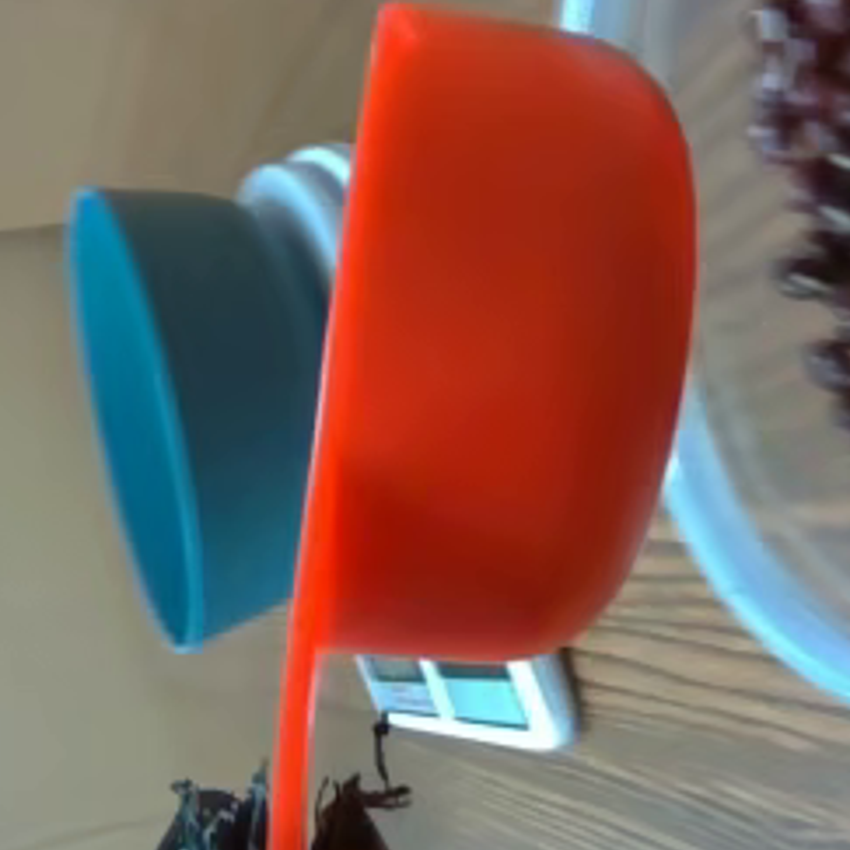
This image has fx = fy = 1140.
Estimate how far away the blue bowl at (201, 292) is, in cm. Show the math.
True size ≈ 14.5 cm
Edge pixels: (197, 197), (197, 645)
Size in the image = 645 − 197 = 448 px
Depth = focal length × true size / size in the image = 1140 × 14.5 / 448 = 36.9 cm
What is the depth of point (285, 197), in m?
0.389
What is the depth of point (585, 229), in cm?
9.3
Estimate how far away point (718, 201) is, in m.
0.160
